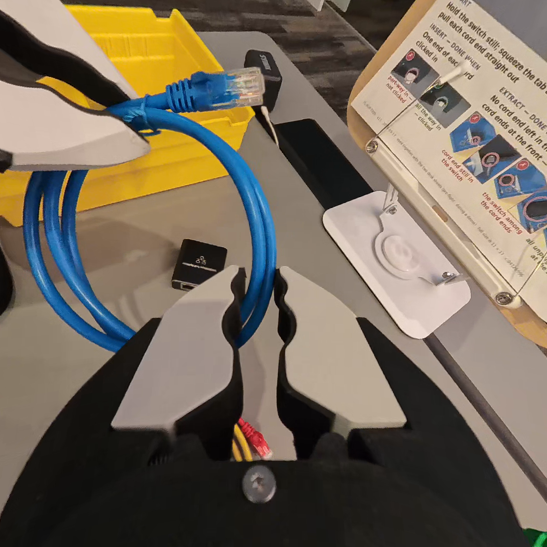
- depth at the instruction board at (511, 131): 25 cm
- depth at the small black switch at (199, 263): 32 cm
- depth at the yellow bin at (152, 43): 40 cm
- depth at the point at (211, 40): 58 cm
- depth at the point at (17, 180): 25 cm
